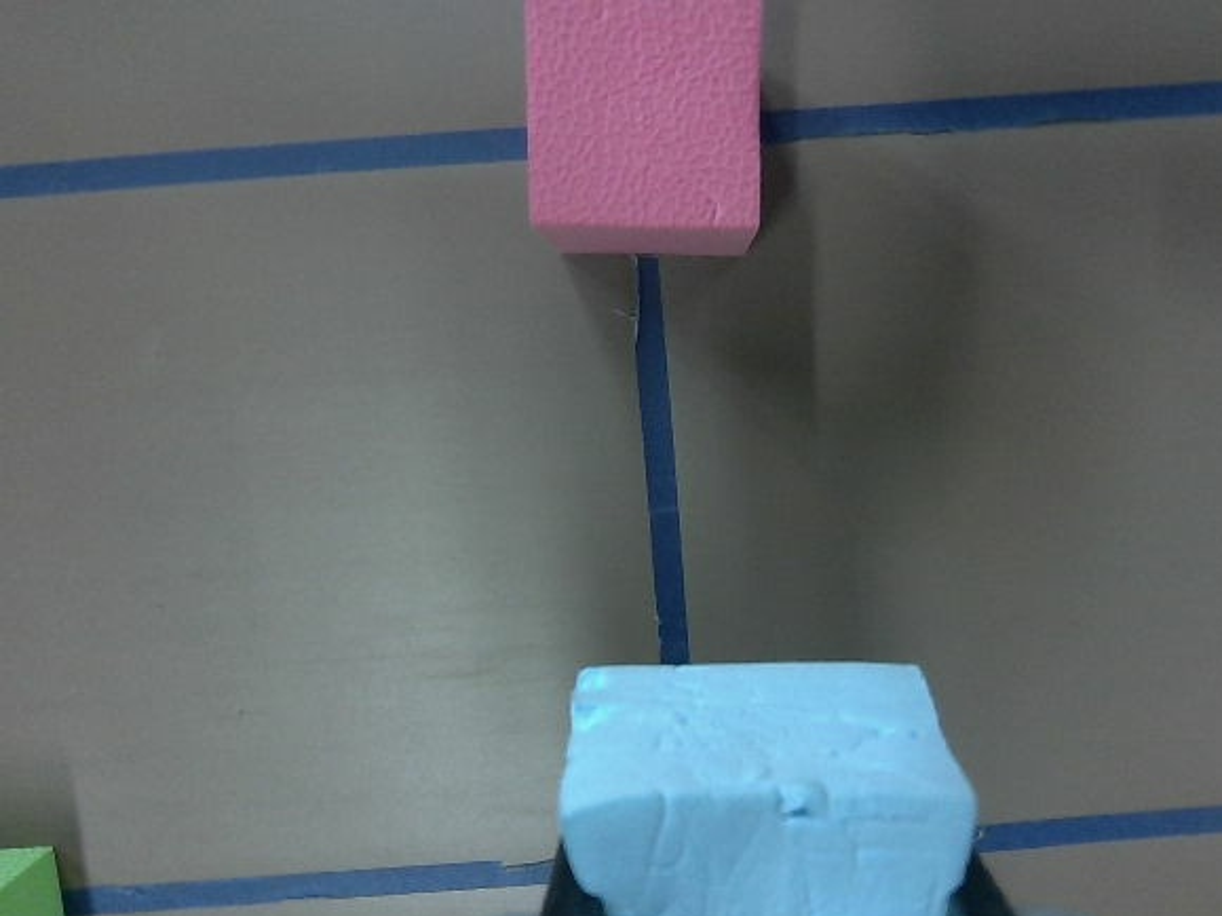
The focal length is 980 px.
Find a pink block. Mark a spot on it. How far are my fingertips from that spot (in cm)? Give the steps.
Where the fingertips would meet: pixel (757, 861), depth ≈ 16.0 cm
Pink block: pixel (644, 85), depth ≈ 24.4 cm
Forward = object depth - fingertip depth = 24.4 - 16.0 = 8.4 cm
Right of the fingertips ≈ -2.1 cm
Down from the fingertips ≈ -16.3 cm
Total distance = √(forward² + right² + down²) = √(8.4² + (-2.1)² + (-16.3)²) = 18.5 cm
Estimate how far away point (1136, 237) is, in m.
0.309
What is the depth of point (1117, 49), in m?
0.301
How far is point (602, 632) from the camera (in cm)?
32.5
